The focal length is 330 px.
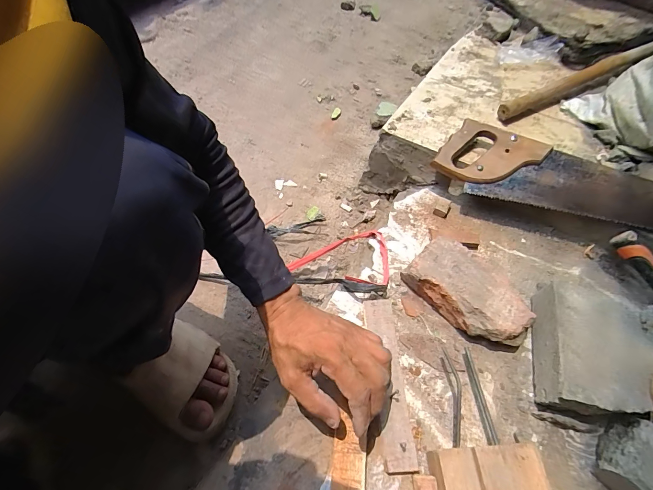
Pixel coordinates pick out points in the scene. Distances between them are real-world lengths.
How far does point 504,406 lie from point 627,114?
1.737 ft

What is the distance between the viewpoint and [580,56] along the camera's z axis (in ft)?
2.37

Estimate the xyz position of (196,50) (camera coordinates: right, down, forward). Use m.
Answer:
(-0.399, -0.597, 1.028)

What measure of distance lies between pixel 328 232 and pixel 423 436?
392 millimetres

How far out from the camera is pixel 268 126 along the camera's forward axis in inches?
33.33

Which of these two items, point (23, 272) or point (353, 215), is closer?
point (23, 272)

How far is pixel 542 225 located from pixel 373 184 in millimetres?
313

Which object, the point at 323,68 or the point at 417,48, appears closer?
the point at 323,68

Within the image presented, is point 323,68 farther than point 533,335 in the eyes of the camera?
Yes

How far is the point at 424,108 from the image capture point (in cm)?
63.5

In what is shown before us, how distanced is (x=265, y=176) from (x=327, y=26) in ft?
2.23

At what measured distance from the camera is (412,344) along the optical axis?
0.45m

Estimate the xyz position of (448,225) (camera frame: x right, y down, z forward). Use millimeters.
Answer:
(201, -33, 549)

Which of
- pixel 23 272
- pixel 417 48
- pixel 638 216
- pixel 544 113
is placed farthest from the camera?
pixel 417 48

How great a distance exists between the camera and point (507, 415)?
0.41m

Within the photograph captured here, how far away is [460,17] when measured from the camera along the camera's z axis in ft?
4.23

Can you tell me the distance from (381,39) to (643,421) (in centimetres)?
112.1

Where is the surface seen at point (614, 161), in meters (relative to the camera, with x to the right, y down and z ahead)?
(0.478, -0.138, 0.556)

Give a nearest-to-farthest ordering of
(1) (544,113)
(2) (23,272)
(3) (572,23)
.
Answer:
1. (2) (23,272)
2. (1) (544,113)
3. (3) (572,23)

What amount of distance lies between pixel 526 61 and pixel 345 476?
85.4cm

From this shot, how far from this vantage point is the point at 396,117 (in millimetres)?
623

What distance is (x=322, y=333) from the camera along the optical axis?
1.095ft

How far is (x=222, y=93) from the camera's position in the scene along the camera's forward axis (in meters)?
0.92
